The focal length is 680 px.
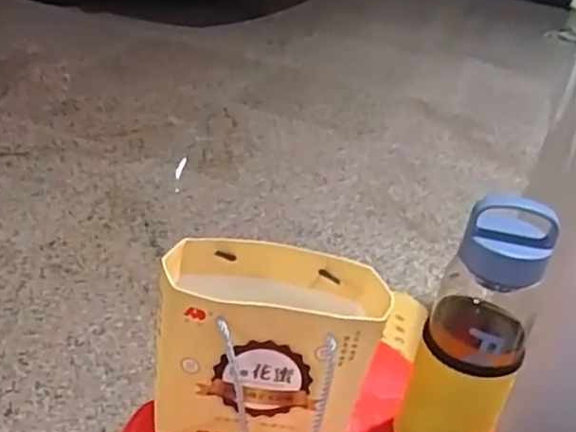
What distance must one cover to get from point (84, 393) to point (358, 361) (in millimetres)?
808

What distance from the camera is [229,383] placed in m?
0.497

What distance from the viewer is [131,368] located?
1232 mm

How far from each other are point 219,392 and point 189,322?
0.066 m

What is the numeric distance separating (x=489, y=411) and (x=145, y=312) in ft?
3.085

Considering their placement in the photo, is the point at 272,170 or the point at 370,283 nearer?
the point at 370,283

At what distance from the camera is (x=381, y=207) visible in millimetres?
1866

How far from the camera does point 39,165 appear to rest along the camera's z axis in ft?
5.624

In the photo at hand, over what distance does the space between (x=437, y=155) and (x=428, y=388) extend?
1.626 m

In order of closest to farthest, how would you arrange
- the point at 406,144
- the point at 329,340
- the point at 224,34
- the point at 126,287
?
the point at 329,340 < the point at 126,287 < the point at 406,144 < the point at 224,34

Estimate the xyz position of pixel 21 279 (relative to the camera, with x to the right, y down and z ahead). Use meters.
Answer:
(-0.558, 0.132, 1.379)

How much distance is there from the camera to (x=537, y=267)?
471 mm

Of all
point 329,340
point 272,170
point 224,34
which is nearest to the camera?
point 329,340

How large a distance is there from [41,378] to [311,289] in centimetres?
79.9

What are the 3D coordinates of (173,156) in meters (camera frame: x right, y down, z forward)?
(-0.323, -0.167, 1.895)

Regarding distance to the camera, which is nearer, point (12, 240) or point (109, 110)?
point (12, 240)

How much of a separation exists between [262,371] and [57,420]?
0.745 metres

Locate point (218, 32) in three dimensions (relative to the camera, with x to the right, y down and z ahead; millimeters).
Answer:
(-293, -769, 2839)

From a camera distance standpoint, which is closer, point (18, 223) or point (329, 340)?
point (329, 340)

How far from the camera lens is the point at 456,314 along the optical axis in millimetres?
534

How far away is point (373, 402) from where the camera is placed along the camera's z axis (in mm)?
628

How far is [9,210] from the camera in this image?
155.5 cm

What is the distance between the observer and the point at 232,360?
0.485 m
